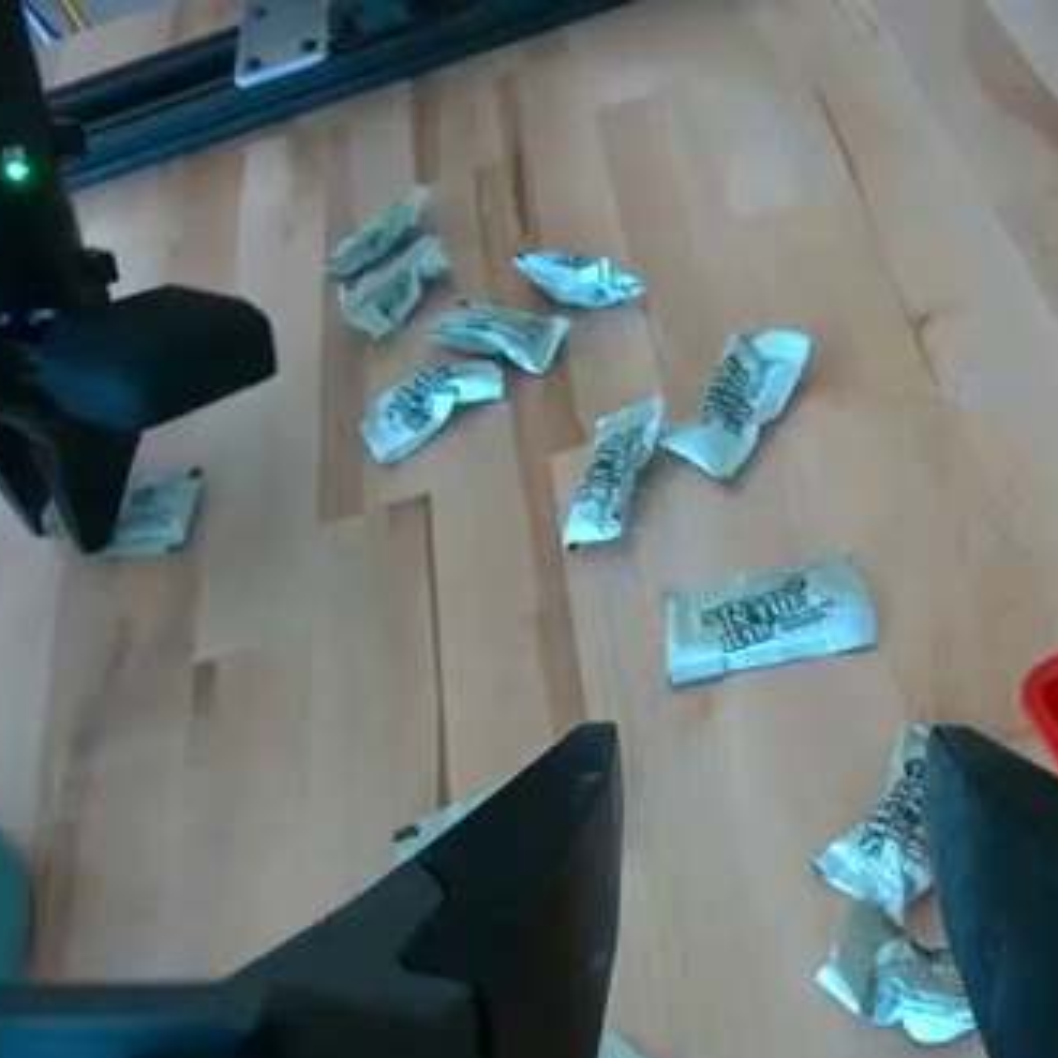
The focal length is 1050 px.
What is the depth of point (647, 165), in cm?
43.9
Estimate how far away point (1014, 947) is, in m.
0.083
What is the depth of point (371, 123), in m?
0.507
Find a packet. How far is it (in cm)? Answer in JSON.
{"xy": [776, 615], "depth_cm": 30.1}
